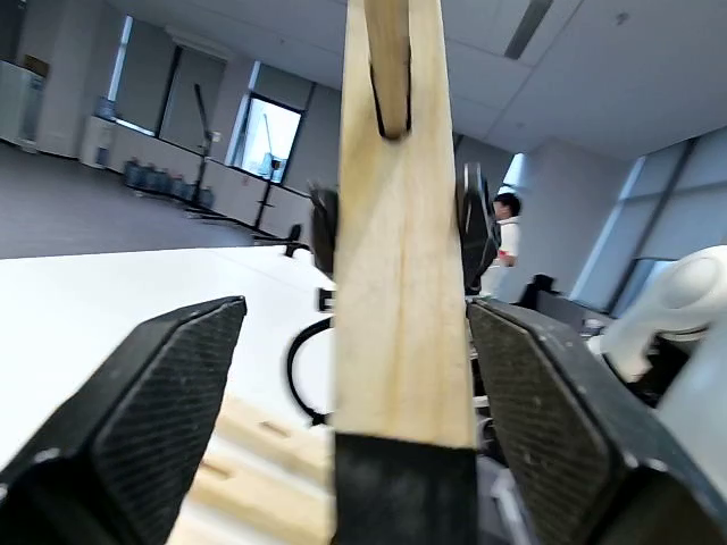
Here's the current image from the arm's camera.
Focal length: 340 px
Question: Estimate the camera's range to the spot at 78,274. (in centimetres) Leave out the unit.
Answer: 54.3

Question: So how far away from us is the spot at 694,517 in this picture? (in centimetres) Leave out the unit.
Answer: 6.5

Question: Which of the spot at 269,455 or the spot at 141,361 is the shorter distance from the camera?
Answer: spot at 141,361

Question: 3.6cm — is the spot at 661,484 closer than that to the camera?
Answer: No

Question: Check whether the distance from the camera to the spot at 611,499 exceeds 3cm.
Answer: Yes

